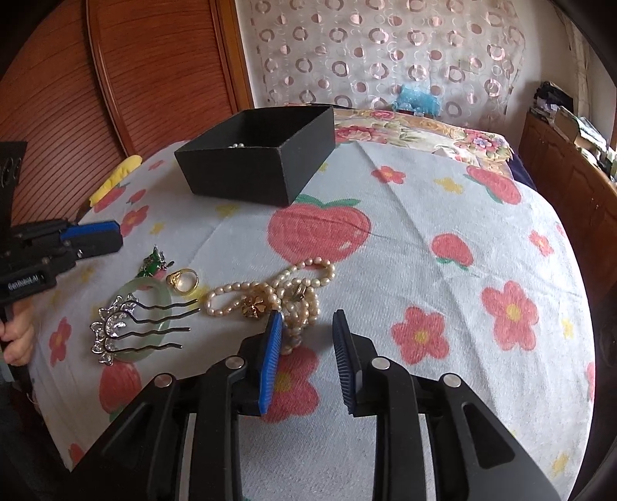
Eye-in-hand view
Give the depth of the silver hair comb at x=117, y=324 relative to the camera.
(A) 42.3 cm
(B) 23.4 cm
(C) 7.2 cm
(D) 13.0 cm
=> (D) 13.0 cm
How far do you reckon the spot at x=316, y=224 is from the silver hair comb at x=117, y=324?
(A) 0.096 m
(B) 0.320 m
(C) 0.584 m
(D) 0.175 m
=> (D) 0.175 m
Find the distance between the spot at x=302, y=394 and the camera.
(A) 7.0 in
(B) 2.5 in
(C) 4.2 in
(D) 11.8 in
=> (C) 4.2 in
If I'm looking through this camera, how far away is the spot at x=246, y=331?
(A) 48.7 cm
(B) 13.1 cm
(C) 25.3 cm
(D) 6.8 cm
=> (B) 13.1 cm
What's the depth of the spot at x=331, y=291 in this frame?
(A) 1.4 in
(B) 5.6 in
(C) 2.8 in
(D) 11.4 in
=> (B) 5.6 in
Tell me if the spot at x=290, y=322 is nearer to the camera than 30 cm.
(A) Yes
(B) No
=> (A) Yes
